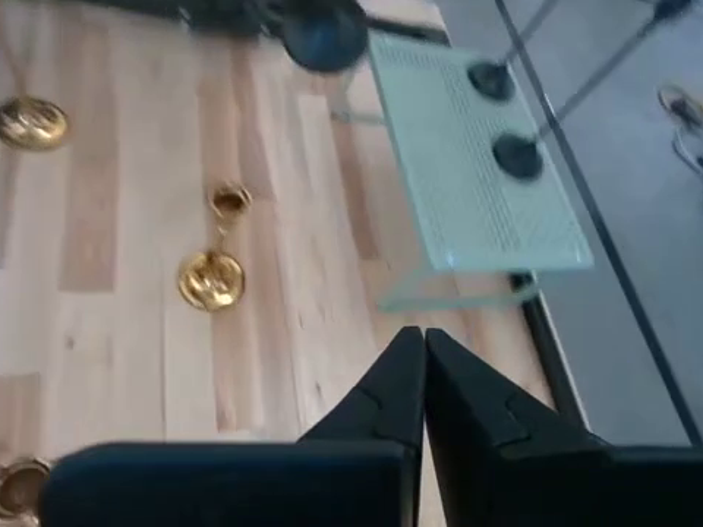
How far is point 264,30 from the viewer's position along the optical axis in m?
0.69

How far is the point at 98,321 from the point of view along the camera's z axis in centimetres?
45.4

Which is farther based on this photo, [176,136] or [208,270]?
[176,136]

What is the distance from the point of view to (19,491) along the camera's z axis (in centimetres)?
37.7

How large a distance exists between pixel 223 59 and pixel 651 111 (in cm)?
298.4

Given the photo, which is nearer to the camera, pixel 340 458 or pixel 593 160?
pixel 340 458

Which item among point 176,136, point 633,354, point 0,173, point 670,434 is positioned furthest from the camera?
point 633,354

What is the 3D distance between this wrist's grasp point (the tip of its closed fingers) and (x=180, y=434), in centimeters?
39.0

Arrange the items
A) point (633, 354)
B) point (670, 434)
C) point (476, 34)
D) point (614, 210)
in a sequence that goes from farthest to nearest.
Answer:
point (476, 34)
point (614, 210)
point (633, 354)
point (670, 434)

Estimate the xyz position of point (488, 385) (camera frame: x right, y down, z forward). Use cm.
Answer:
(2.2, 1.9, 7.5)

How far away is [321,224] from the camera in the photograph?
587 millimetres

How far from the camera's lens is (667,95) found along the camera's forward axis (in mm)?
2946

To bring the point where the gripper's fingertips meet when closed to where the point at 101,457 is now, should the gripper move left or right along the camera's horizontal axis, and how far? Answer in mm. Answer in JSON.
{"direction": "left", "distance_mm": 35}

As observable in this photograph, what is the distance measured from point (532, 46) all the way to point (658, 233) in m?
1.26

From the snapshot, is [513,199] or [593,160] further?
[593,160]

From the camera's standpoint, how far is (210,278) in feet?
1.65

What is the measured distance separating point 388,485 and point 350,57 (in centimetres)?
37.4

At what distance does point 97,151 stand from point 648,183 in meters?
2.66

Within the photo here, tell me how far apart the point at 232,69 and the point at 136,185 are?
0.23m

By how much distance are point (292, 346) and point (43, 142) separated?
0.34 metres

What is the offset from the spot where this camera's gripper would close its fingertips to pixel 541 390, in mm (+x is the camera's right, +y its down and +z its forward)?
(222, 140, 476)

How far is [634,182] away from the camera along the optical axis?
2.39 m

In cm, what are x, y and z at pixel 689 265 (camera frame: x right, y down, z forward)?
(164.7, 1.0, 222.2)

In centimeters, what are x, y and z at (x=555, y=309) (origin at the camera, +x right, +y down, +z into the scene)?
(79.3, 17.8, 180.2)

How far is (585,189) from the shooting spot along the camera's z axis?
2210mm

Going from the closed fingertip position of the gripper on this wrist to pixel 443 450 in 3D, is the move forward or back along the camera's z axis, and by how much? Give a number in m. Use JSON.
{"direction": "back", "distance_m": 0.024}

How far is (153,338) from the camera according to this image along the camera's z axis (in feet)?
1.52
